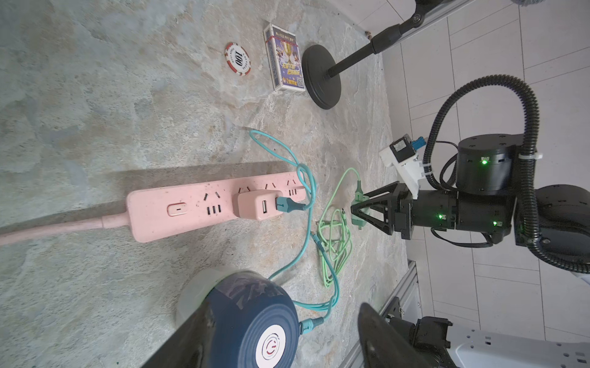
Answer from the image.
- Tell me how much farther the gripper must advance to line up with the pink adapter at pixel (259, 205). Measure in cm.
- 11.6 centimeters.
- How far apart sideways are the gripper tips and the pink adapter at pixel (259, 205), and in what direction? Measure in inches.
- Left: 1.1 inches.
